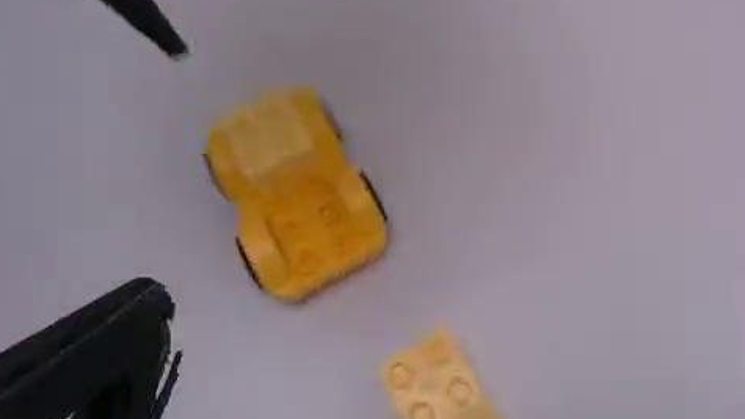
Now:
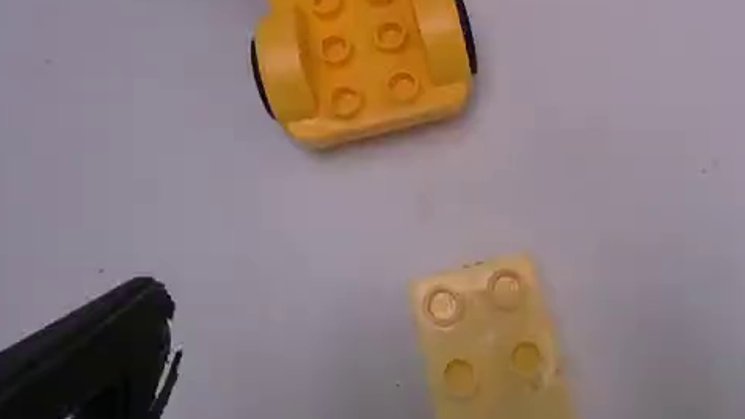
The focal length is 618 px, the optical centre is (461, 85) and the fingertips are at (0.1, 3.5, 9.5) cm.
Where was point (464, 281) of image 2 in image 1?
[411, 354]
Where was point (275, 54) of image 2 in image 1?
[255, 241]
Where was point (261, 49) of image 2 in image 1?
[244, 240]
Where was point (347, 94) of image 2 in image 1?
[308, 257]
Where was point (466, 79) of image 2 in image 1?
[383, 229]
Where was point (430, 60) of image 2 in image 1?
[357, 222]
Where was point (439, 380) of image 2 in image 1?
out of view
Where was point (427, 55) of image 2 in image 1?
[354, 220]
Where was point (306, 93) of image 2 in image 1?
[282, 262]
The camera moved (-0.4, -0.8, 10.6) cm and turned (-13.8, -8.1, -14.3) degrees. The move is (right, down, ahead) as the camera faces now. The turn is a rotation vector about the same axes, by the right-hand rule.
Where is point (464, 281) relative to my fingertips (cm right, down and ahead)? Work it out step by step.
Same point in image 1: (411, 354)
Lens distortion: small
Without the rotation = (411, 354) rotated by (13.8, 8.1, 14.3) degrees = (456, 183)
Shift in y = 183 − 281 = -98 px
Pixels from centre = 183 − 85 = 98 px
Depth = (focal length × move down − pixels from centre × move ahead) / shift = (618 × (-0.8) − 98 × 10.6) / (-98) = (-494.4 − 1038.8) / (-98) = -1533.2 / (-98) = 15.6 cm
Right of the camera = (x − centre x) × depth / focal length = (464 − 461) × 15.6 / 618 = 0.1 cm
Down from the camera = (y − centre y) × depth / focal length = (281 − 85) × 15.6 / 618 = 4.9 cm
From the fingertips = (right, down, depth) − fingertips = (0.1, 4.9, 15.6) − (0.1, 3.5, 9.5) = (0.0, 1.4, 6.1) cm
Between the fingers? no
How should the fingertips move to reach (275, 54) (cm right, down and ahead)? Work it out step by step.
Same point in image 1: (255, 241)
Lens distortion: small
Without the rotation = (255, 241) rotated by (13.8, 8.1, 14.3) degrees = (339, 46)
Shift in x = 339 − 275 = 64 px
Pixels from centre = 339 − 461 = -122 px
Depth = (focal length × move right − pixels from centre × move ahead) / shift = (618 × (-0.4) − (-122) × 10.6) / 64 = (-247.2 − (-1293.2)) / 64 = 1046 / 64 = 16.3 cm
Right of the camera = (x − centre x) × depth / focal length = (275 − 461) × 16.3 / 618 = -4.9 cm
Down from the camera = (y − centre y) × depth / focal length = (54 − 85) × 16.3 / 618 = -0.8 cm
From the fingertips = (right, down, depth) − fingertips = (-4.9, -0.8, 16.3) − (0.1, 3.5, 9.5) = (-5.0, -4.3, 6.8) cm
Between the fingers? no
